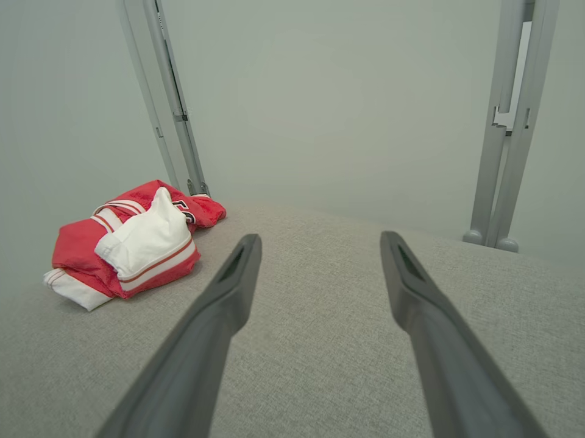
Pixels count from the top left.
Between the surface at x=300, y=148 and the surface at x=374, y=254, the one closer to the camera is the surface at x=374, y=254.
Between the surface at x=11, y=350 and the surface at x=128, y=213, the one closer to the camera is the surface at x=11, y=350.
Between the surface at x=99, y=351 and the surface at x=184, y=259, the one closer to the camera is the surface at x=99, y=351.
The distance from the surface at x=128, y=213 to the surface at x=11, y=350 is 19.3 centimeters.
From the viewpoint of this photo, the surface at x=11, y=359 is 31.6 centimeters away.
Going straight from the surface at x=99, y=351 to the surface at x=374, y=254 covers 31.2 centimeters.
